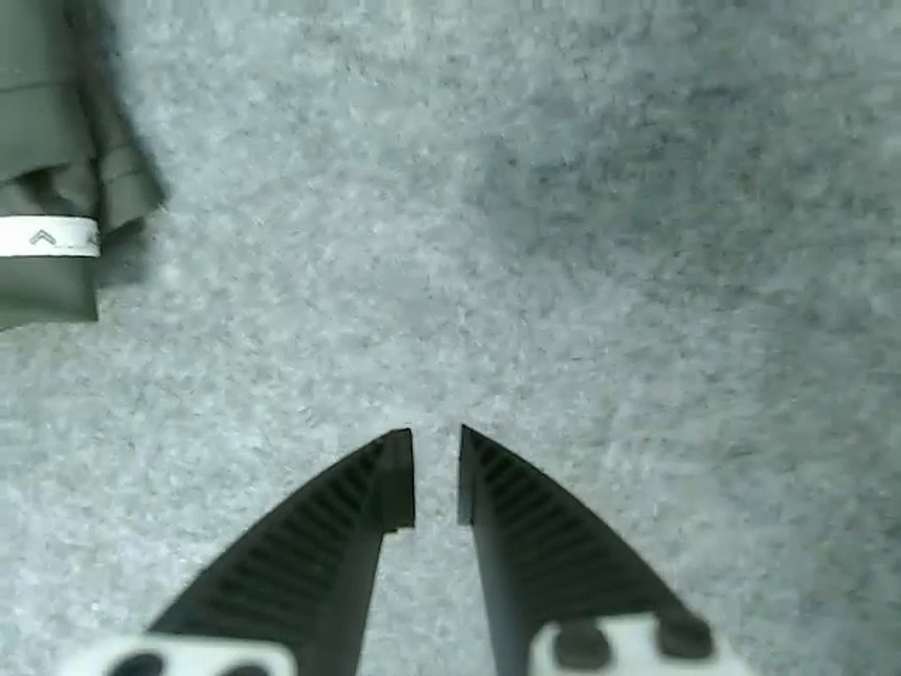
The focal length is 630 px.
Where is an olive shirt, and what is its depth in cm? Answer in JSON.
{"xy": [71, 158], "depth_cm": 15.9}
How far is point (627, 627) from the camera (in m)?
0.08
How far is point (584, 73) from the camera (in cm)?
16.9
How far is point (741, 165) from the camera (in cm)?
17.3
